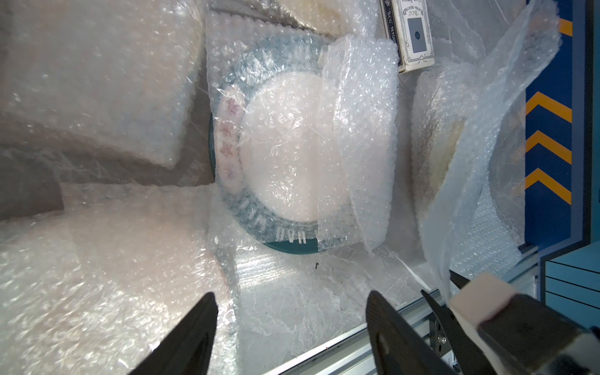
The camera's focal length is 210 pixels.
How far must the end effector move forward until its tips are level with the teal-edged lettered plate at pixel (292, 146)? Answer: around 132 mm
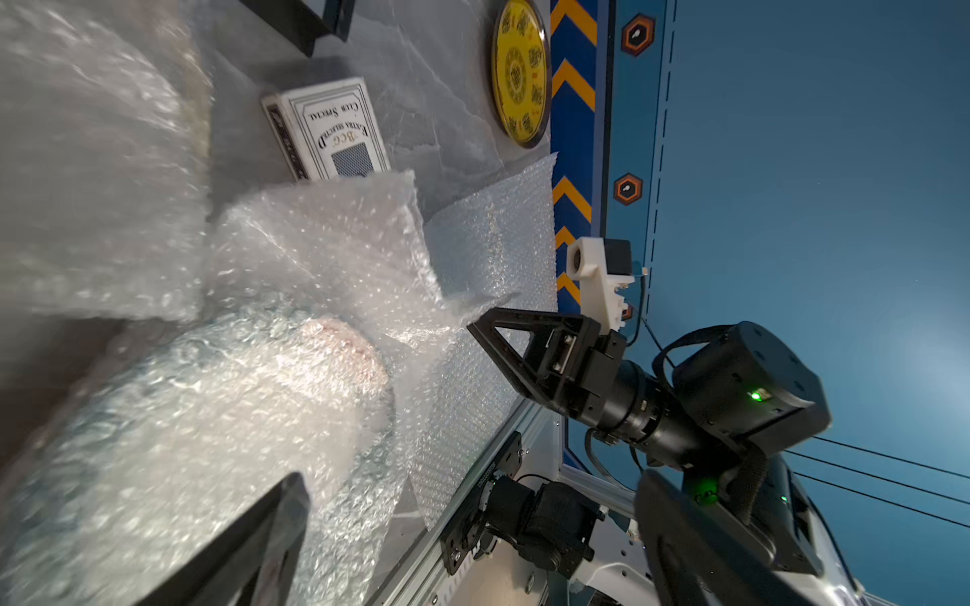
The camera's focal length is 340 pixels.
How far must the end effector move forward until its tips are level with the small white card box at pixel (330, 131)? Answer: around 168 mm
